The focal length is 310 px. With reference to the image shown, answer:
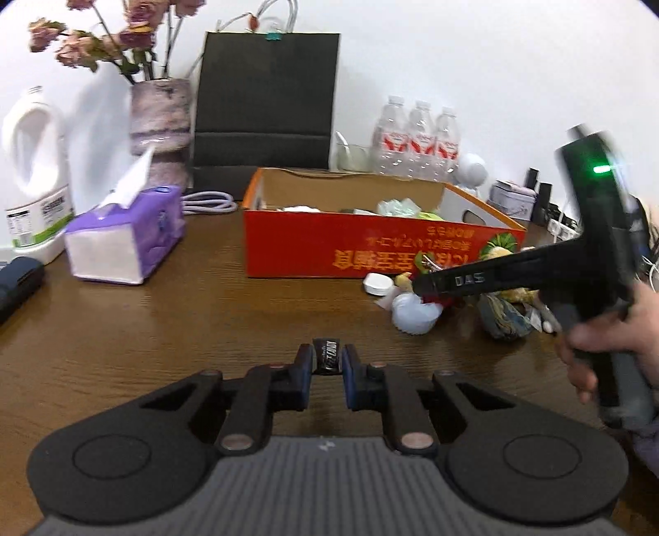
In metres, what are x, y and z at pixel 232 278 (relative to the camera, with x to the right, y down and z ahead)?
(-0.097, 0.001, 0.302)

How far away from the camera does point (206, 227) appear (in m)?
0.41

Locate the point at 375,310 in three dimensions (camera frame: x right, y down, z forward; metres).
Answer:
(0.042, 0.031, 0.276)

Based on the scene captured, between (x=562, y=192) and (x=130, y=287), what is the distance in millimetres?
1073

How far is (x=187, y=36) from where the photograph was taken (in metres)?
0.46

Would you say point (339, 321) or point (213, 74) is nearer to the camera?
point (339, 321)

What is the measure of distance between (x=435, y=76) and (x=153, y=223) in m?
0.65

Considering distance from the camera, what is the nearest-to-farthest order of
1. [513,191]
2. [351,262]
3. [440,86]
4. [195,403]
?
1. [195,403]
2. [351,262]
3. [440,86]
4. [513,191]

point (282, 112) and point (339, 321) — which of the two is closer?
point (339, 321)

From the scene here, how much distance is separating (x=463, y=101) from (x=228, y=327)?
0.71m

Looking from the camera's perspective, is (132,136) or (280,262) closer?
(280,262)

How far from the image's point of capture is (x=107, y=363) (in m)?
0.18

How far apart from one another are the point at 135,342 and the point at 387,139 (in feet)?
1.90

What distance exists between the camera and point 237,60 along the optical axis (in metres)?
0.43

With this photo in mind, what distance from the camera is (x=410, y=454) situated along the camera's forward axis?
0.182ft

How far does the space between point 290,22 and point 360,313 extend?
0.60 metres

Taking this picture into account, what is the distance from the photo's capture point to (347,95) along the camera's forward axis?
0.58m

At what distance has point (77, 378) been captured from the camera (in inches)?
6.35

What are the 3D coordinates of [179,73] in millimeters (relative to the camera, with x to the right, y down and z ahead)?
(-321, -439, 501)

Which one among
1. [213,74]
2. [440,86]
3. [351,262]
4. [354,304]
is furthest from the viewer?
[440,86]

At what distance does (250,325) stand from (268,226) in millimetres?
92

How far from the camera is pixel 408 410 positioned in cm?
7.2

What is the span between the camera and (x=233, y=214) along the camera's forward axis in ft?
1.54
